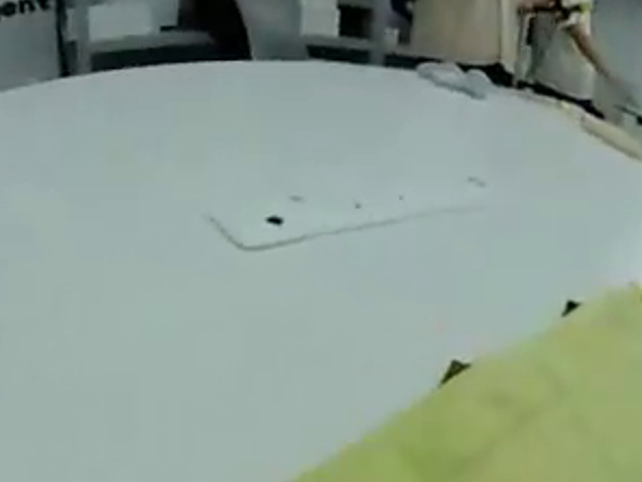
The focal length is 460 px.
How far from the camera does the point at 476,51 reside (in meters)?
1.251

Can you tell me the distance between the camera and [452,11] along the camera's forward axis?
1237 millimetres

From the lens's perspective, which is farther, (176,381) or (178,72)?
(178,72)

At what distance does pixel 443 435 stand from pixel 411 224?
175mm

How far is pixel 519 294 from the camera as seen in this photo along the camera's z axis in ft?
0.857

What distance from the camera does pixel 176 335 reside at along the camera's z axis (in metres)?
0.181

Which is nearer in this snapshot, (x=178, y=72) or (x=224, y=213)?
(x=224, y=213)

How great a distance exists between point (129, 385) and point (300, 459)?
0.229 feet

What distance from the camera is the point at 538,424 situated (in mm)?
168

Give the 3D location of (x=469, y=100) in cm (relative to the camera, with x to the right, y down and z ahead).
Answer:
(30.5, -28.7, 86.8)

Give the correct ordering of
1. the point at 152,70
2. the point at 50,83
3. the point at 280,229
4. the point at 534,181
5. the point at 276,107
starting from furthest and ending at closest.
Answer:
1. the point at 152,70
2. the point at 50,83
3. the point at 276,107
4. the point at 534,181
5. the point at 280,229

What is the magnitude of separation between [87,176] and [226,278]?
6.53 inches

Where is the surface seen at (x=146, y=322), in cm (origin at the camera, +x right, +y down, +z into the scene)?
(-7.5, 3.4, 18.5)

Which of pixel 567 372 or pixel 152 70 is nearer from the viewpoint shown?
pixel 567 372

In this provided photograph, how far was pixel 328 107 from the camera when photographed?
0.570 meters

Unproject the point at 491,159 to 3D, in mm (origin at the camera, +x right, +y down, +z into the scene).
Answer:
(198, -100, 505)

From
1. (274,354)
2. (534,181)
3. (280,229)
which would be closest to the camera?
(274,354)

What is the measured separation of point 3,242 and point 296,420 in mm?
201

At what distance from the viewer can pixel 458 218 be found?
33.7 cm

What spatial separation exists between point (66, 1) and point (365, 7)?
161.6 cm

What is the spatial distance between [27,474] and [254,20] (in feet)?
5.503

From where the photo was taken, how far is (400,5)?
3123mm

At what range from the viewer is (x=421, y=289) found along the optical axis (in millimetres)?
244
